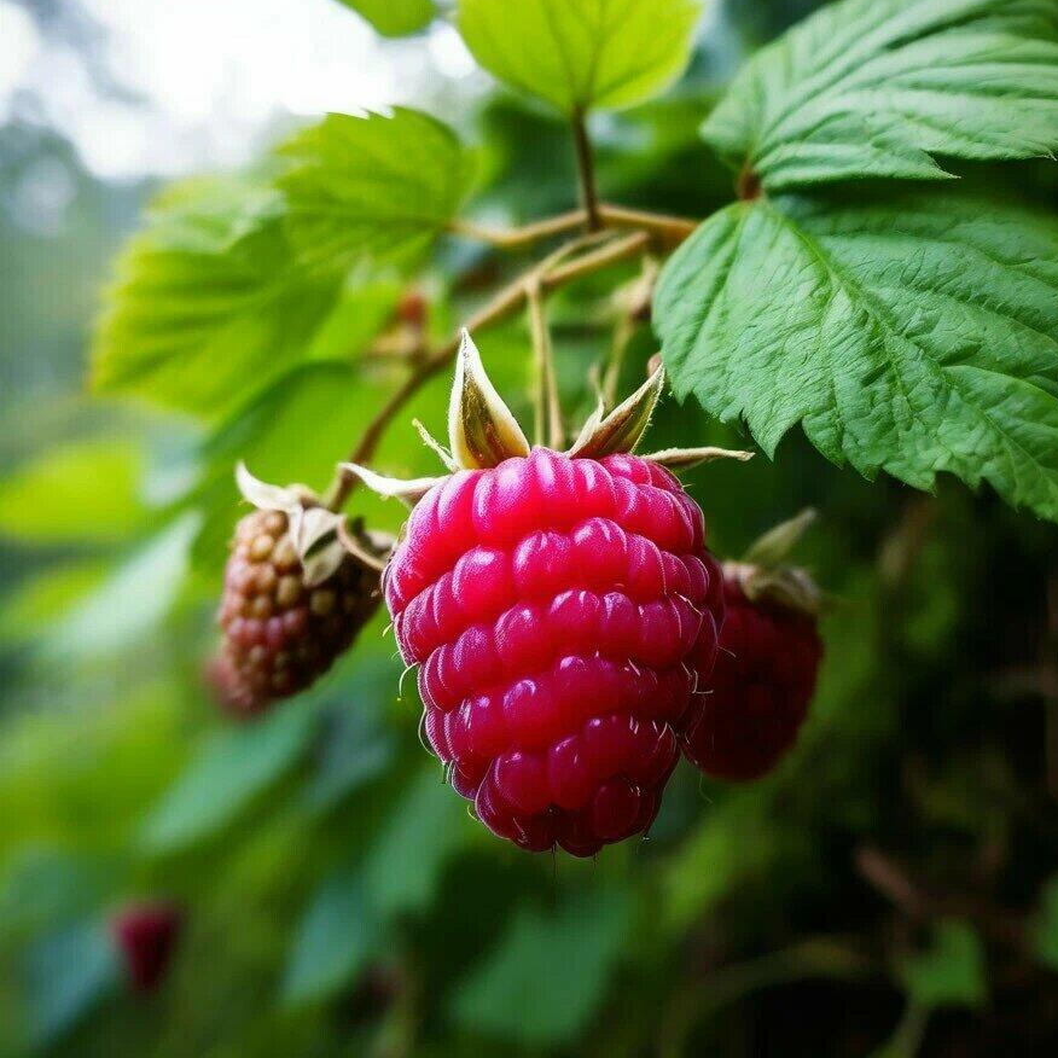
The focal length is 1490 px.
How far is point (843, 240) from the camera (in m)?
0.100
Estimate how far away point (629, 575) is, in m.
0.090
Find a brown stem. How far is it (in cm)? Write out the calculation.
Pixel: (477, 321)
Edge pixels: (324, 496), (643, 232)
Size in the image = √((643 - 324)² + (496 - 232)²) = 414 px
True size ≈ 3.3 cm
Distance = focal length · true size / size in the image = 1490 · 3.3 / 414 = 11.9 cm
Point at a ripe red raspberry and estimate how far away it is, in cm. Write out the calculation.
Pixel: (558, 638)
Edge pixels: (547, 448), (573, 853)
Size in the image = √((573 - 547)² + (853 - 448)²) = 406 px
True size ≈ 2.5 cm
Distance = focal length · true size / size in the image = 1490 · 2.5 / 406 = 9.2 cm
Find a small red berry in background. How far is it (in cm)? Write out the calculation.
Pixel: (759, 663)
Edge pixels: (733, 780), (797, 518)
Size in the image = √((797 - 733)² + (780 - 518)²) = 270 px
True size ≈ 1.9 cm
Distance = focal length · true size / size in the image = 1490 · 1.9 / 270 = 10.5 cm
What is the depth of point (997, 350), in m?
0.089
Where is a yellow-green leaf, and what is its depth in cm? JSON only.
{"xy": [582, 6], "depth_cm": 11.4}
